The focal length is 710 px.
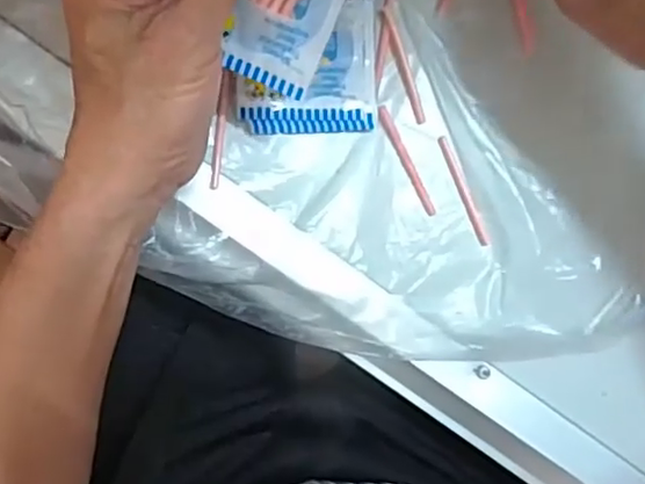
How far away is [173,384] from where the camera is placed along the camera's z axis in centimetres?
44.5

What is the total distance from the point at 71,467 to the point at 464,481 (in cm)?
26.2

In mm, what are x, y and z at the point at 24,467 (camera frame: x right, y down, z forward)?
(-127, 96, 296)

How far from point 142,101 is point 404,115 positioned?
0.522 ft

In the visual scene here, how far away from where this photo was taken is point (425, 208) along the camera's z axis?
38.6 cm

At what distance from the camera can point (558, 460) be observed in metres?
0.441

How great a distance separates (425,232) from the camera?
15.16 inches

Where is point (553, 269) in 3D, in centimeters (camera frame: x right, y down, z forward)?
(12.3, 1.5, 38.6)

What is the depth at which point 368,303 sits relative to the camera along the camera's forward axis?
37.9cm

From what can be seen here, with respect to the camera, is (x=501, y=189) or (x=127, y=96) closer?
(x=127, y=96)

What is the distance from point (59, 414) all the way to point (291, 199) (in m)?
0.155

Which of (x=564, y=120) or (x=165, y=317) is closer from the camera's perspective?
(x=564, y=120)

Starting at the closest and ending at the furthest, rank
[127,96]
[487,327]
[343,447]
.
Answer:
[127,96]
[487,327]
[343,447]

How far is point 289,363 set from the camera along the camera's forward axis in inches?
18.38

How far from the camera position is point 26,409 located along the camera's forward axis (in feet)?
0.950

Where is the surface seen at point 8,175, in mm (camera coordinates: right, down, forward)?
(-153, -32, 336)

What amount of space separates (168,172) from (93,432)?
137mm

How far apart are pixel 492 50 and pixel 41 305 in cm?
26.8

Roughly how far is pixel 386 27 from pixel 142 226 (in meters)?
0.171

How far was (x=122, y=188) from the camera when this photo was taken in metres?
0.286

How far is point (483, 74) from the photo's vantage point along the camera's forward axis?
39.3 cm

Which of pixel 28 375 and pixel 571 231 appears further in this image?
pixel 571 231

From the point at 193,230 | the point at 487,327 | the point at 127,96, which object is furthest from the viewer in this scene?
the point at 487,327
